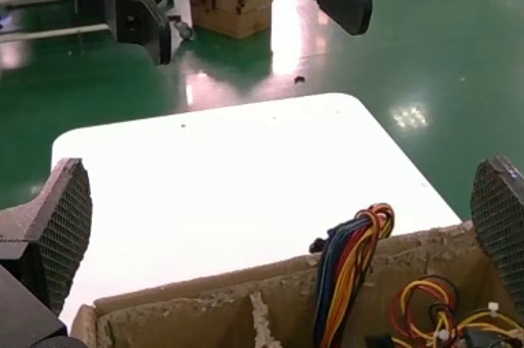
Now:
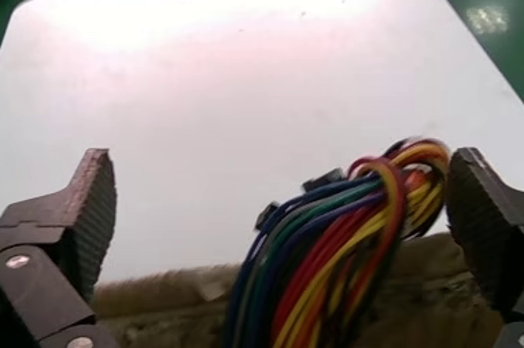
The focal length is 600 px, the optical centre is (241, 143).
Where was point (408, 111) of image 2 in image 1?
[358, 201]
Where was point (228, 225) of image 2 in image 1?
hidden
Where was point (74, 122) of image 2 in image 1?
[121, 223]
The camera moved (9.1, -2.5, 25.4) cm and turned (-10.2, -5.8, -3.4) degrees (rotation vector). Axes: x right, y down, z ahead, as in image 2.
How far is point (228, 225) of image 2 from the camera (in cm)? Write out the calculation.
Match in image 1: hidden, so can't triangulate
Depth by eye ~ 52.5 cm
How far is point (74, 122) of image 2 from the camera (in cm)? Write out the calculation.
Match in image 1: (121, 223)
Lens distortion: small
With the camera's turn undone = (121, 223) rotated by (10.2, 5.8, 3.4) degrees = (183, 110)
Disparity in x = 183 - 74 = 109 px
Pixels from centre = 183 - 241 = -58 px
Depth = (focal length * move right - pixels from centre * move ahead) / disparity = (600 * 9.1 - (-58) * 25.4) / 109 = (5460 - (-1473.2)) / 109 = 6933.2 / 109 = 63.6 cm
